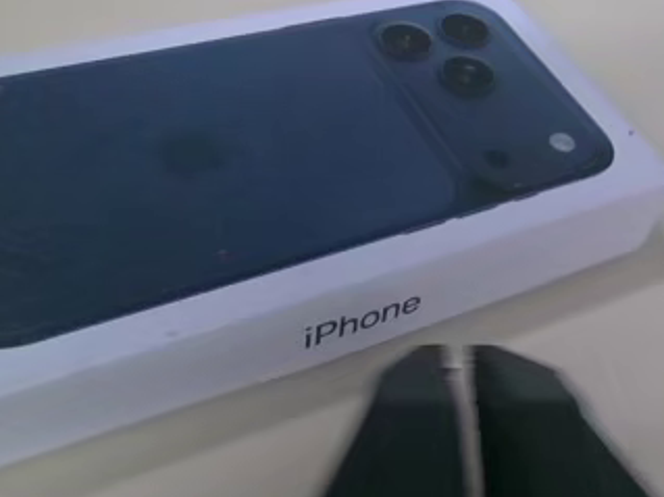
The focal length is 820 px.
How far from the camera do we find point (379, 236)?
0.583 feet

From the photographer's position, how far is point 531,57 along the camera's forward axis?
232 mm

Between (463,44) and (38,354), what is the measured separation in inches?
5.59

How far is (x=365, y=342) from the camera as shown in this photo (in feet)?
0.614

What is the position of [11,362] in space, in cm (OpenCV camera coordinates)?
(-5.7, 2.1, 14.9)

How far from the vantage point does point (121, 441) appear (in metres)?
0.169

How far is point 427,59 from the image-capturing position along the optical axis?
0.224 metres

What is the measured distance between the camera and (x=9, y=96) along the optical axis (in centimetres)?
19.3

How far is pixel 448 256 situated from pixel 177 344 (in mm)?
61

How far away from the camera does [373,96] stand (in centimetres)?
21.0

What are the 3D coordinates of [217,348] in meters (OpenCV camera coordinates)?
(-0.022, 0.020, 0.163)

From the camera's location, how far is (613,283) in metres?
0.215

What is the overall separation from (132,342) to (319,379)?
1.79 inches

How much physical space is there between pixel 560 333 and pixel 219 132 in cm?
9.6

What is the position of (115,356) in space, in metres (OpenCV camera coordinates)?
(-0.039, 0.020, 0.152)

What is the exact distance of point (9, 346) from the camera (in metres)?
0.151
